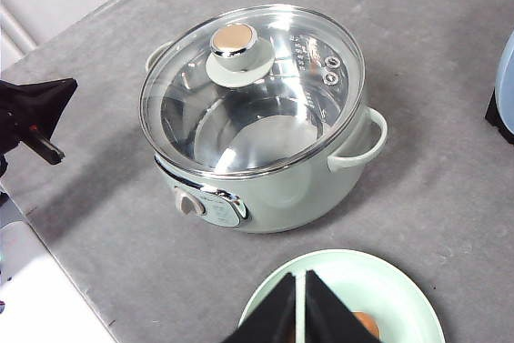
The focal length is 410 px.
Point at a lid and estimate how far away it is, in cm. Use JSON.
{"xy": [247, 102], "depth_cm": 54.8}
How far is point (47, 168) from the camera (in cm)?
60.5
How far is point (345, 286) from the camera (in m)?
0.441
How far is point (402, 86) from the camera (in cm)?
58.2
